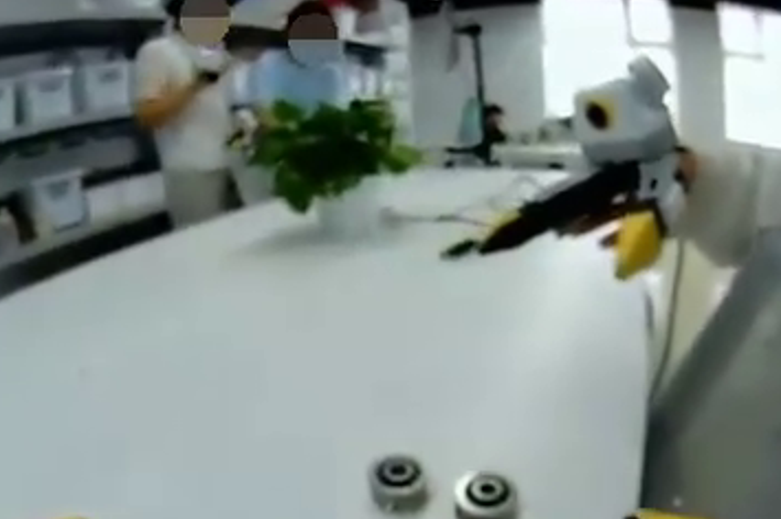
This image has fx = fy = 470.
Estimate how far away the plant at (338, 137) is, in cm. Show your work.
True size ≈ 28.1 cm
Edges: (265, 167), (392, 116)
Size in the image = √((392 - 265)² + (167 - 116)²) = 137 px
Distance = focal length · true size / size in the image = 470 · 28.1 / 137 = 96.4 cm
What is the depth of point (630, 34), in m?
3.751
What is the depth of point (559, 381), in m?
0.417
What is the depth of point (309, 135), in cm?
89.1
